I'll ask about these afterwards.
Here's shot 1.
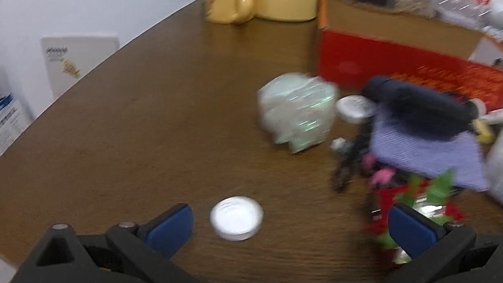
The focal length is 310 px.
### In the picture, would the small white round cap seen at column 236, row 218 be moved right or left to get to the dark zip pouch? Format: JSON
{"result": "right"}

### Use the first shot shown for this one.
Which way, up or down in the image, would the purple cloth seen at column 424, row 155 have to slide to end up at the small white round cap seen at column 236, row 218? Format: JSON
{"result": "down"}

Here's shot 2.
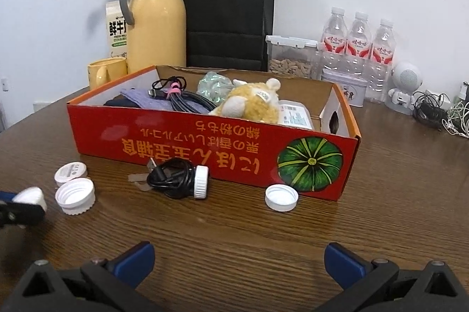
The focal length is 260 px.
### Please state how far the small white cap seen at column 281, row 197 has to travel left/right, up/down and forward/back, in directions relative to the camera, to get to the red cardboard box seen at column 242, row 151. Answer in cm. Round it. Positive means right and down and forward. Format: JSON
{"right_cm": -4, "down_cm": -4, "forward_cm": 0}

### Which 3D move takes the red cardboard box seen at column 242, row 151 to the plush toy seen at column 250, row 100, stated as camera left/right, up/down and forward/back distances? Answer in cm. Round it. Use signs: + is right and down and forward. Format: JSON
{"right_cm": 1, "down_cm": -4, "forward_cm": -2}

